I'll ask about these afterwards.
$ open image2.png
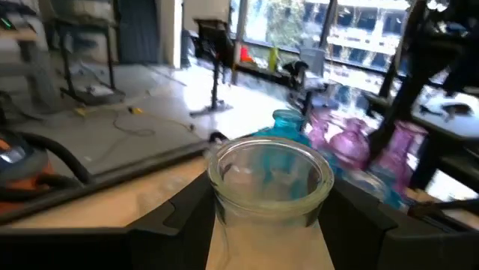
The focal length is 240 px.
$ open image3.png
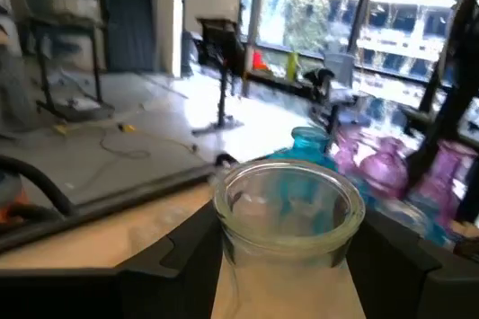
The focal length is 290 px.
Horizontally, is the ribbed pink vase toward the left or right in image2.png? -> Right
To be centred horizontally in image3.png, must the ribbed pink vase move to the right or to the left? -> Left
